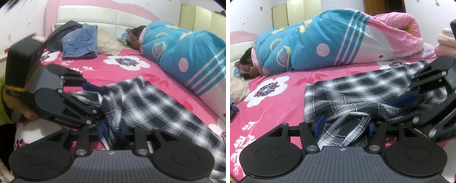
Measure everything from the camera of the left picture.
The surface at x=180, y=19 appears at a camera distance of 132 centimeters.
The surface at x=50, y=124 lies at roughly 17 centimeters from the camera.
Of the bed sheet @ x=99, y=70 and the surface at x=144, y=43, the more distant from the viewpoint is the surface at x=144, y=43.
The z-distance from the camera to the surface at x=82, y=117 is 14 centimeters.
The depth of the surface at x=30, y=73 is 11 centimeters.
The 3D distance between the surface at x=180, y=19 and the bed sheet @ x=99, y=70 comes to 225 centimeters.
